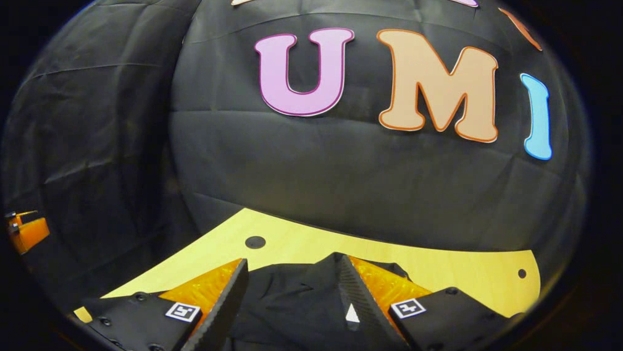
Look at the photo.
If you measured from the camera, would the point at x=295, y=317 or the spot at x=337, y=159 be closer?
The point at x=295, y=317.

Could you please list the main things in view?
Cut-out letters, black fabric, a yellow panel, and gripper fingers

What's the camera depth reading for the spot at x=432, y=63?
Approx. 36.2 cm.

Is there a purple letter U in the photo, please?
Yes, there is.

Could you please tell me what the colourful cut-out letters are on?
They are on black fabric.

